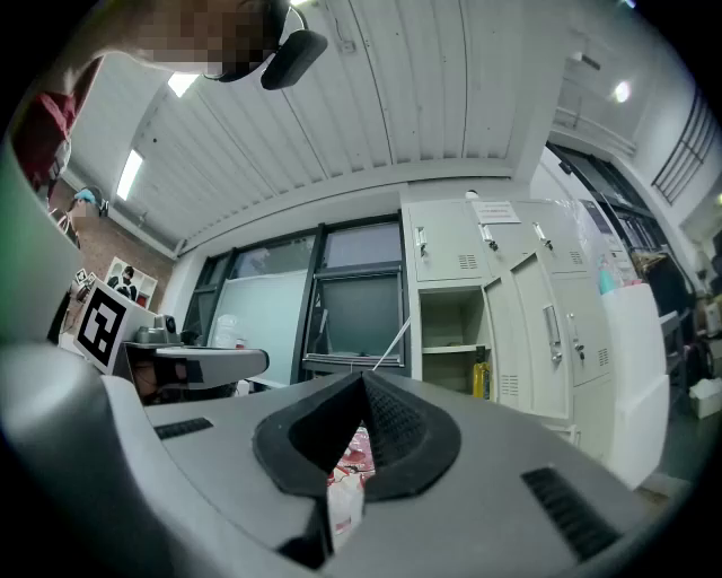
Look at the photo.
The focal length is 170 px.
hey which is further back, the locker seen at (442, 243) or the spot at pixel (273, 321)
The spot at pixel (273, 321).
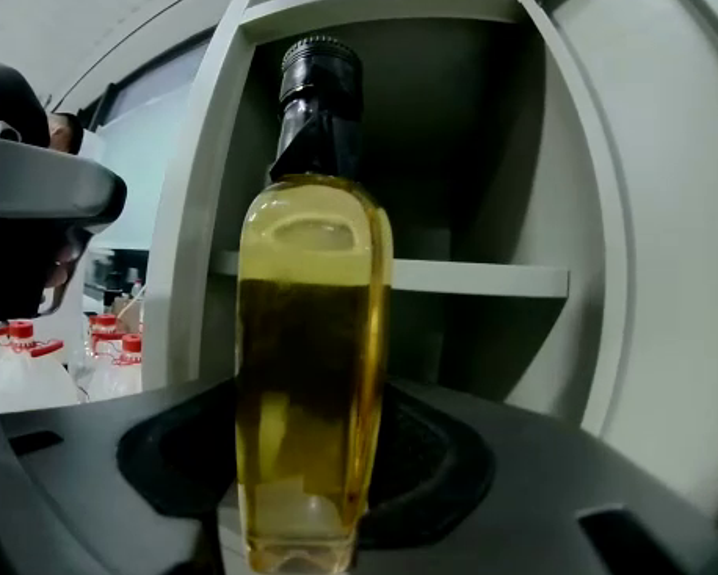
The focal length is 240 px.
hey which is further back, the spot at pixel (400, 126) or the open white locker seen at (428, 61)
The spot at pixel (400, 126).
